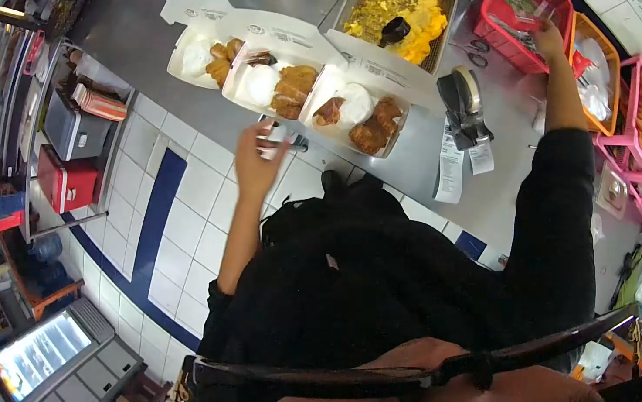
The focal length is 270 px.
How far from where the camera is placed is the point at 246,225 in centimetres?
40.3

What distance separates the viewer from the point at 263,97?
505 millimetres

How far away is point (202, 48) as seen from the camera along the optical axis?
483 millimetres

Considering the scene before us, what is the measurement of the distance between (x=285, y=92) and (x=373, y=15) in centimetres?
24.7

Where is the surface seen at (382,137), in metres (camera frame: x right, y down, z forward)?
(0.115, -0.121, 0.490)

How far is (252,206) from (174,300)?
1.732 m

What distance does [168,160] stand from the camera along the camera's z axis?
1.478 m

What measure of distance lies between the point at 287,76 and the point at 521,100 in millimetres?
602

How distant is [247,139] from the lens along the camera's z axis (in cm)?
40.3

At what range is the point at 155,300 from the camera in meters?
1.702

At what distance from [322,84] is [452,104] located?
263 mm

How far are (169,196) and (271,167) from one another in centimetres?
141.9

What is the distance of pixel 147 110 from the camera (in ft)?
4.691

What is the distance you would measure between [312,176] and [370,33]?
3.146ft

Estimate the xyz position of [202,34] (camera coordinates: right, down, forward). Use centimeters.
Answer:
(-29.7, -38.6, 50.6)

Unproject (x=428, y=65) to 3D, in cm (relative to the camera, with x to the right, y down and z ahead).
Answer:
(20.7, -26.5, 44.9)

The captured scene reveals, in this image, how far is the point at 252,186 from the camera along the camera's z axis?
0.401m

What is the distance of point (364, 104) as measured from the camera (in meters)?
0.472
